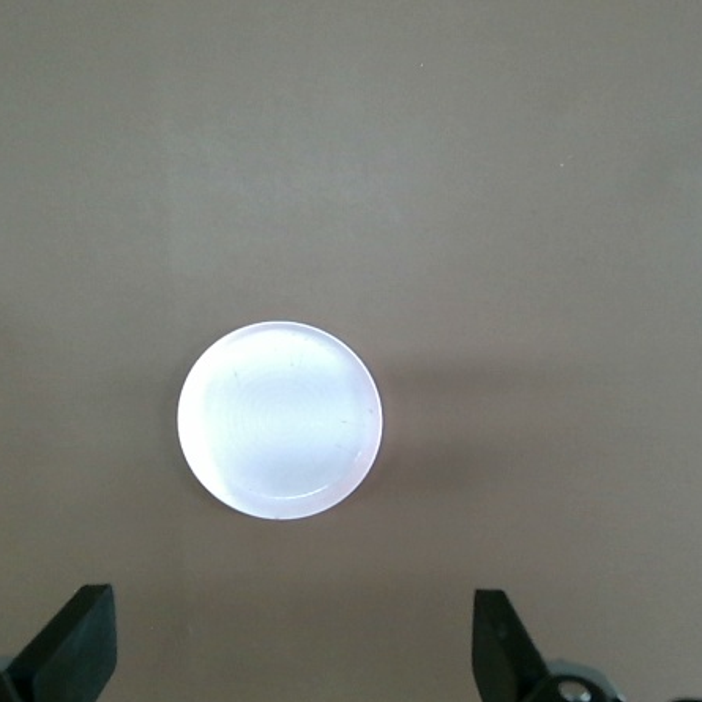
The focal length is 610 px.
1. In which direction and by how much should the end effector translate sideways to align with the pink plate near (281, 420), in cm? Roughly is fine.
Estimate: 4 cm to the left.
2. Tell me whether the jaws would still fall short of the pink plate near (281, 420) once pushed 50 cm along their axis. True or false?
false
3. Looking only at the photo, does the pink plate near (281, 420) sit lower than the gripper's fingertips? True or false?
False.
